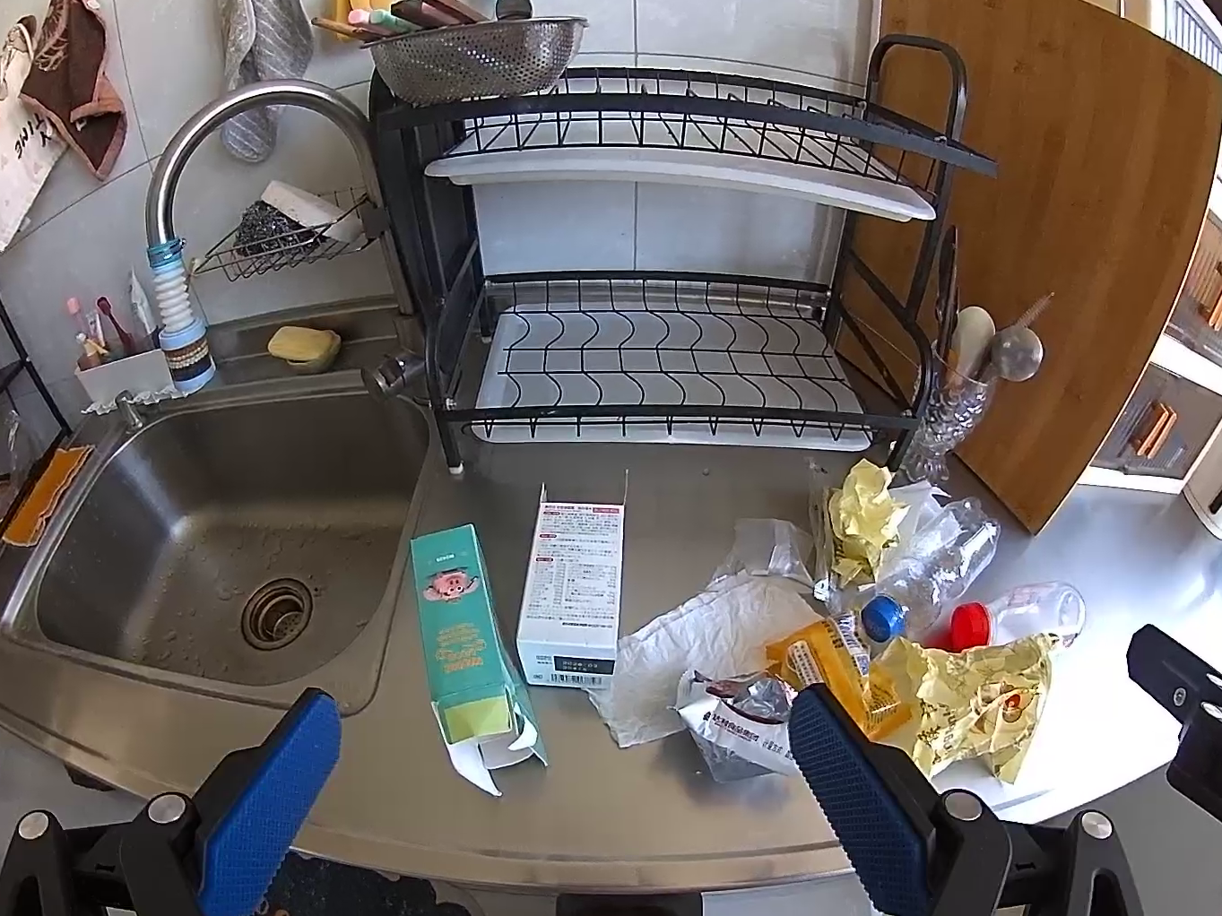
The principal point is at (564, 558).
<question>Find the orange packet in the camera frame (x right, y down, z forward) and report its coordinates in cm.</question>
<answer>16.7, 8.1, 31.5</answer>
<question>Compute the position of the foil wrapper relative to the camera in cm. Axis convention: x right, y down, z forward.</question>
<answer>9.0, 10.1, 28.0</answer>
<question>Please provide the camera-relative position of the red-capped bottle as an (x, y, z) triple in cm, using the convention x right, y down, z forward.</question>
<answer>38.7, 7.2, 35.6</answer>
